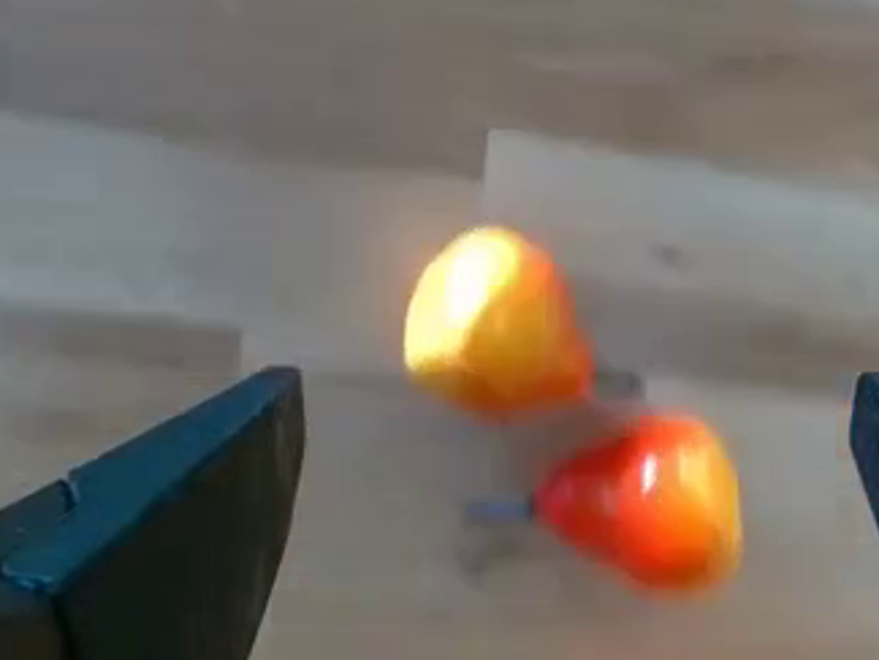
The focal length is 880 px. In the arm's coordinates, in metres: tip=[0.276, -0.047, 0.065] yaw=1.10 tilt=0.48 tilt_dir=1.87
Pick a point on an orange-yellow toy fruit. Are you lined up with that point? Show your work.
Orange-yellow toy fruit: at (497, 349)
Going straight down, the gripper lands at: (488, 377)
Error right in the picture ≈ 0.001 m
Error up in the picture ≈ 0.005 m
Picture right, in the arm's axes = (cos(yaw), sin(yaw)) = (cos(1.10), sin(1.10)) = (0.454, 0.891)
Picture up, in the arm's axes = (-sin(yaw), cos(yaw)) = (-0.891, 0.454)
Move = error right * picture right + error up * picture up = 0.001 * (0.454, 0.891) + 0.005 * (-0.891, 0.454) = (-0.004, 0.003) m
Goal = tip + move = (0.276, -0.047) + (-0.004, 0.003) = (0.272, -0.044) m
Distance to move = sqrt((-0.004)^2 + 0.003^2) = 0.005 m
Lined up (within 0.02 m)? 0.005 < 0.02, so yes
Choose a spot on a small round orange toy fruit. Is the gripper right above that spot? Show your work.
Small round orange toy fruit: at (641, 498)
Going straight down, the gripper lands at: (488, 377)
Error right in the picture ≈ 0.027 m
Error up in the picture ≈ -0.022 m
Picture right, in the arm's axes = (cos(yaw), sin(yaw)) = (cos(1.10), sin(1.10)) = (0.454, 0.891)
Picture up, in the arm's axes = (-sin(yaw), cos(yaw)) = (-0.891, 0.454)
Move = error right * picture right + error up * picture up = 0.027 * (0.454, 0.891) + (-0.022) * (-0.891, 0.454) = (0.032, 0.014) m
Goal = tip + move = (0.276, -0.047) + (0.032, 0.014) = (0.308, -0.033) m
Distance to move = sqrt(0.032^2 + 0.014^2) = 0.035 m
Lined up (within 0.02 m)? 0.035 >= 0.02, so no
